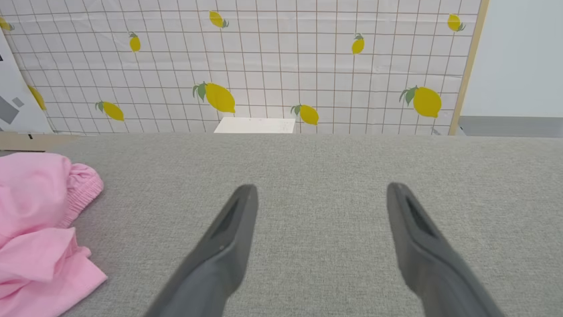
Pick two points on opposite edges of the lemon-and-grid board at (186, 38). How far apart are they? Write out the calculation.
Physical size ≈ 123.9 cm
Edge pixels: (8, 38), (471, 38)
Size in the image = 471 − 8 = 463 px
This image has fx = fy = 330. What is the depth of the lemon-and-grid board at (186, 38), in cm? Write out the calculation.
Depth = focal length × physical size ÷ size in the image = 330 × 123.9 ÷ 463 = 88.3 cm
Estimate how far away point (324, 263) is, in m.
0.25
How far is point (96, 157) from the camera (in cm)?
40.8
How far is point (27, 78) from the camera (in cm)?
93.7
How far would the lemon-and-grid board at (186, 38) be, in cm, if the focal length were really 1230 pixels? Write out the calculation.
Depth = focal length × physical size ÷ size in the image = 1230 × 123.9 ÷ 463 = 329.2 cm
